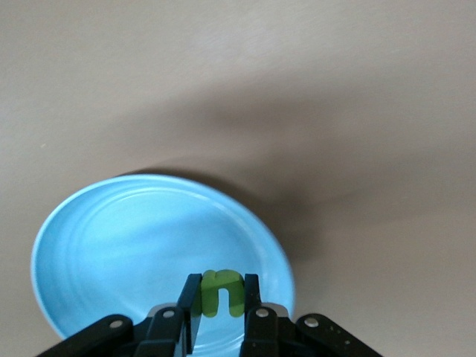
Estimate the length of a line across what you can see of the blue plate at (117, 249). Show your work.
Physical size: about 17.7 cm
Edge pixels: (32, 263), (273, 237)
Size in the image = sqrt((273 - 32)^2 + (263 - 237)^2) = 242 px
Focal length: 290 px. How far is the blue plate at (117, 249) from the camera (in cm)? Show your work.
Depth = focal length * physical size / size in the image = 290 * 17.7 / 242 = 21.2 cm
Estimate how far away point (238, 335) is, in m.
0.240
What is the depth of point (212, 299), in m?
0.151
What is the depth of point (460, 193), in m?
0.202
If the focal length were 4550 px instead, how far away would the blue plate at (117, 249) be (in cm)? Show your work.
Depth = focal length * physical size / size in the image = 4550 * 17.7 / 242 = 332.8 cm
